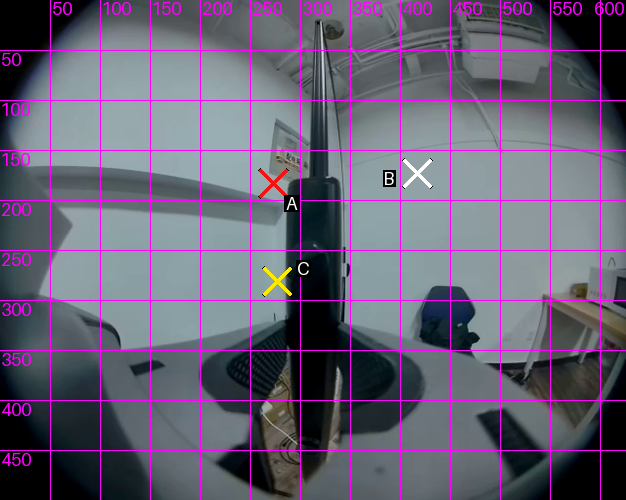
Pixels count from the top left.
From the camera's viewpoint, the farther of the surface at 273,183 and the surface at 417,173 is the surface at 417,173.
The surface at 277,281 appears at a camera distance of 3.9 ft.
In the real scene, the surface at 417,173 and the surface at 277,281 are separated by 5.5 ft, point to point.
